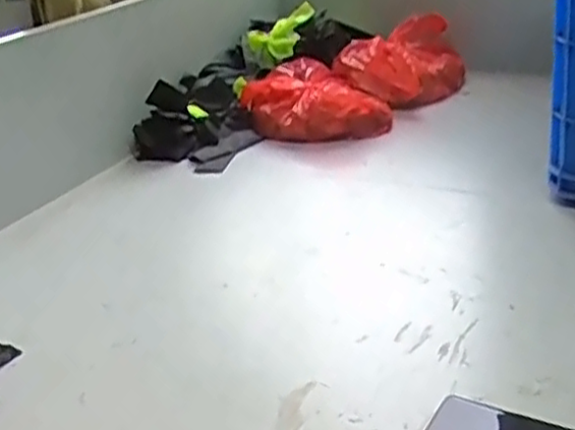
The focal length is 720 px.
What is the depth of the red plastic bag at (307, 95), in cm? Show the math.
Edge pixels: (239, 104), (387, 104)
Real span ≈ 24.4 cm
Apparent span = 387 − 239 = 148 px
Distance from the camera = focal length × real span ÷ apparent span = 720 × 24.4 ÷ 148 = 118.7 cm
